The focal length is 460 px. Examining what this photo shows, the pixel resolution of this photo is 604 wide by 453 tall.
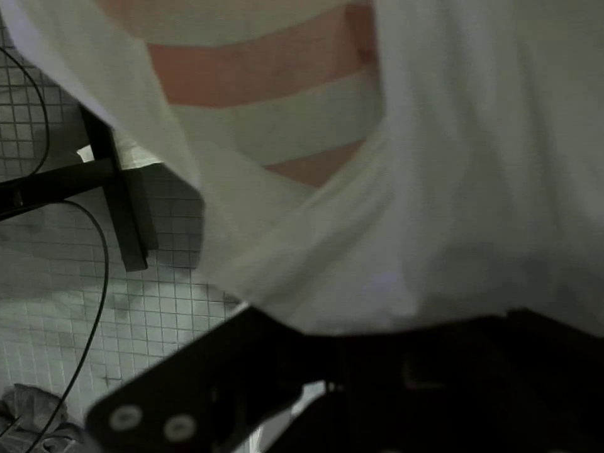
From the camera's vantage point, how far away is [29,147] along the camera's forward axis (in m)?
1.290

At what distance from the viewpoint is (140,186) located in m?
1.281

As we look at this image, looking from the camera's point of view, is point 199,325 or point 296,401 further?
point 199,325

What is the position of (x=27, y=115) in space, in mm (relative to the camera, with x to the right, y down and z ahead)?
(-780, -316, 1272)

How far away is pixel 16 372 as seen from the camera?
148.4cm

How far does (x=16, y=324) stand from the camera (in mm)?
1432

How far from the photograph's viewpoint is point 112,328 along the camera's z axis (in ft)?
4.610

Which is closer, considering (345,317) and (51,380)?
(345,317)

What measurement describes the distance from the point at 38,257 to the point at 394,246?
1.528 m

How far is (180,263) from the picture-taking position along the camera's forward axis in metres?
1.333

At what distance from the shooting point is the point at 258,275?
0.338 ft

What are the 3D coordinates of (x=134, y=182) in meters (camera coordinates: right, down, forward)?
(-0.473, -0.125, 1.276)

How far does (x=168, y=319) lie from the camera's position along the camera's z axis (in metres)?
1.381

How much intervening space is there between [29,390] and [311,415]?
68.29 inches

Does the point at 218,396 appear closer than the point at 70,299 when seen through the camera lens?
Yes

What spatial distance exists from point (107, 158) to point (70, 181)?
0.220m

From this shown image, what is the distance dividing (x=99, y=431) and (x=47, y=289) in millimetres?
1526
